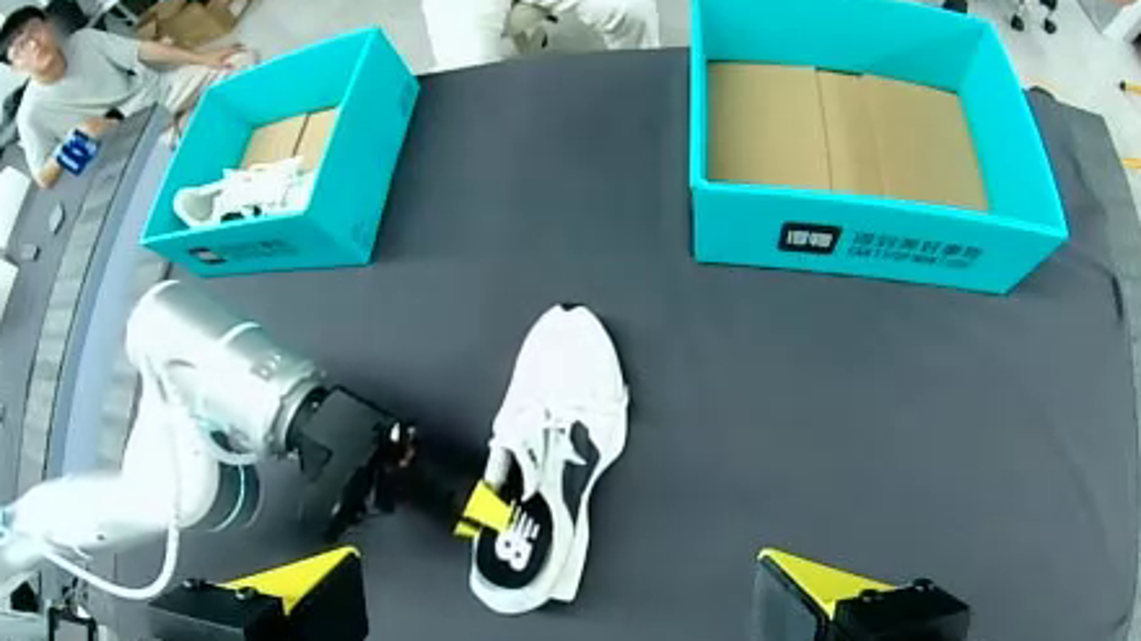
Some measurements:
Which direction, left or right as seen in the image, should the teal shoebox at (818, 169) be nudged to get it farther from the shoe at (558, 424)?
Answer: right
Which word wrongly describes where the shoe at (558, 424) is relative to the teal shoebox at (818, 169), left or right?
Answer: right
